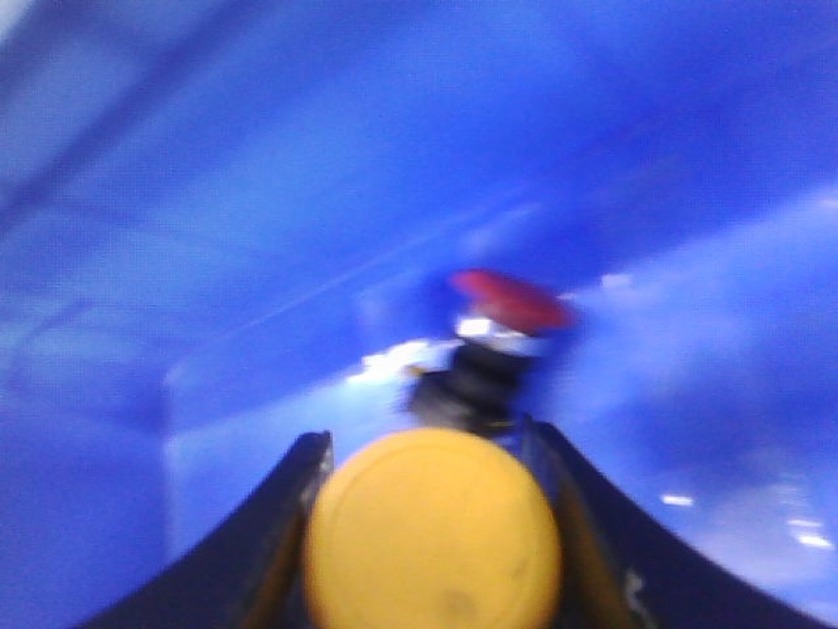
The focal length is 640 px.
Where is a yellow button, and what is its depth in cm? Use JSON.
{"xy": [432, 533], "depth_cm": 9.0}
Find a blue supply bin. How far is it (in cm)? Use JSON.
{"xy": [249, 186], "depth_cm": 20.6}
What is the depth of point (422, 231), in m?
0.26
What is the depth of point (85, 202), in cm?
20.0
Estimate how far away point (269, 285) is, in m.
0.28
